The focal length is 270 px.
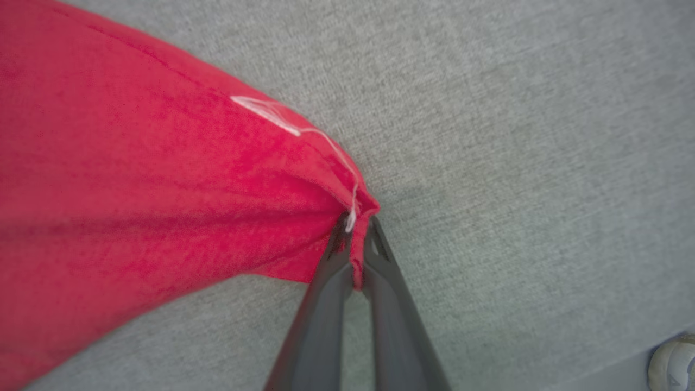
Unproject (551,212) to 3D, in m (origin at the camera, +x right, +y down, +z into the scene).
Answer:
(0.071, 0.006, 0.092)

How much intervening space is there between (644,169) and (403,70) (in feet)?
0.297

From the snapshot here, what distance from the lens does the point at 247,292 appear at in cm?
9.8

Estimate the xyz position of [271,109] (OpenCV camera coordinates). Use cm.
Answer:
(-2.6, -2.9, 8.9)

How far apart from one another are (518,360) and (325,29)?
0.139 metres

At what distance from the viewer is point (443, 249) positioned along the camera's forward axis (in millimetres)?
95

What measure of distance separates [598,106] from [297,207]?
0.351 ft

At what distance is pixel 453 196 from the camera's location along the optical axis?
0.303 feet

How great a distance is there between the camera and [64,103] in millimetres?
87

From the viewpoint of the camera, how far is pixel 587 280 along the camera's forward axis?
0.093m

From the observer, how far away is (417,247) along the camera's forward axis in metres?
0.095

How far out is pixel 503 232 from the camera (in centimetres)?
9.3

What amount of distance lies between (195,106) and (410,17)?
78mm

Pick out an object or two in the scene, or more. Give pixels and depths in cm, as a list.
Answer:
- garment (163, 207): 8.8 cm

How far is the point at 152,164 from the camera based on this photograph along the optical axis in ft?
0.293
